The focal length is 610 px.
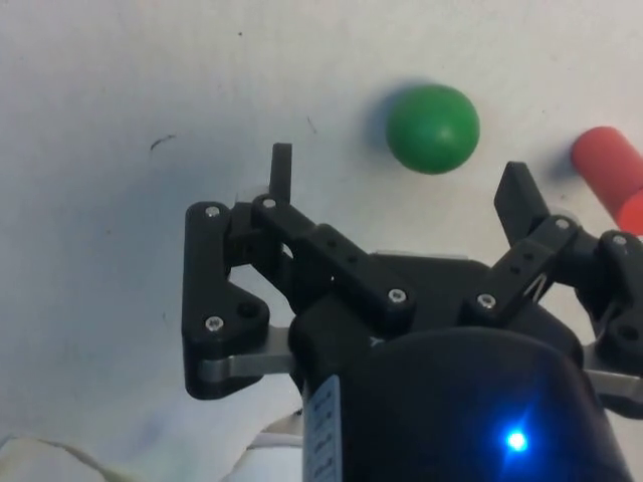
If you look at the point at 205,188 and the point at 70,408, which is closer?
the point at 205,188

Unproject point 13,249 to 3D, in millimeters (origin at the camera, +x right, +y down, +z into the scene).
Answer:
(-181, -1, 359)

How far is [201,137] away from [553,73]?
181mm

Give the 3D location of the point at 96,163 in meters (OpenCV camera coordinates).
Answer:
(-0.120, -0.047, 0.326)

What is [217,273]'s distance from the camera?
0.16m

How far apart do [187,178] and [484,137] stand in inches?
6.37

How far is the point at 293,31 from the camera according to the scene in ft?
0.94

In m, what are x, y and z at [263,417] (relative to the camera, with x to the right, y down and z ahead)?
(-0.046, 0.126, 0.468)

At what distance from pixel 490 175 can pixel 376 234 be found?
2.88 inches

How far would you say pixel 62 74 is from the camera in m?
0.30

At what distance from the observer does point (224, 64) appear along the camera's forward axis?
0.971ft

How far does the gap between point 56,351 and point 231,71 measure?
236mm

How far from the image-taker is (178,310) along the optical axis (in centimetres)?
39.6

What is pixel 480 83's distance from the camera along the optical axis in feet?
1.01

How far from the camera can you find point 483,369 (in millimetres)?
113

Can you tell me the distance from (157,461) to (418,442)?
17.51 inches

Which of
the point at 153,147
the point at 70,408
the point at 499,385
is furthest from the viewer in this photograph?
the point at 70,408

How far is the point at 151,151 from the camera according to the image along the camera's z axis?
323 millimetres

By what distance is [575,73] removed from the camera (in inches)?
12.10

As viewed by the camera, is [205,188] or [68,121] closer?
[68,121]

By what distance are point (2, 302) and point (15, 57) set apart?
0.17 m

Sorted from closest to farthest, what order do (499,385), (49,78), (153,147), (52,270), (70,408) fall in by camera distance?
(499,385) → (49,78) → (153,147) → (52,270) → (70,408)
